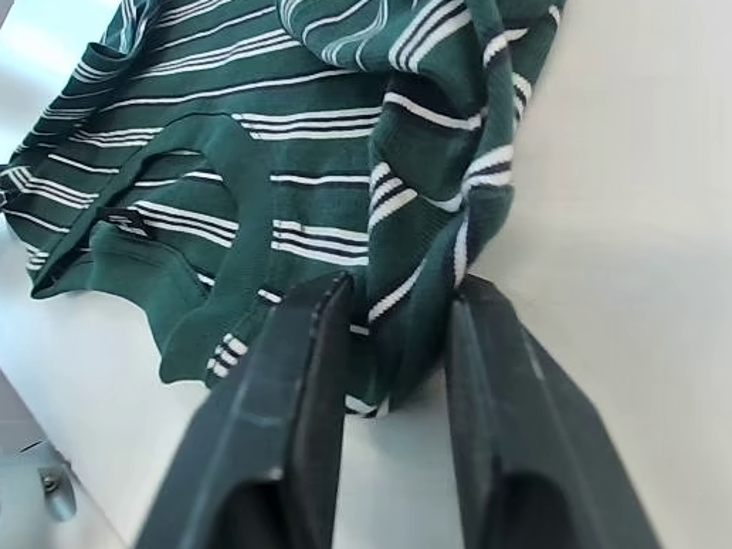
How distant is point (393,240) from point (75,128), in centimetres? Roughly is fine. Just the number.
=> 26
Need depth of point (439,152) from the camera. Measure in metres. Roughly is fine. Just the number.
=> 0.10
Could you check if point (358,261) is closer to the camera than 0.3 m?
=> yes
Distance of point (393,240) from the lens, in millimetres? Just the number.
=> 99
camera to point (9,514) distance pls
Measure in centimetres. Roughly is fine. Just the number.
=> 17
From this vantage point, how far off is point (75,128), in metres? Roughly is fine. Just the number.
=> 0.27
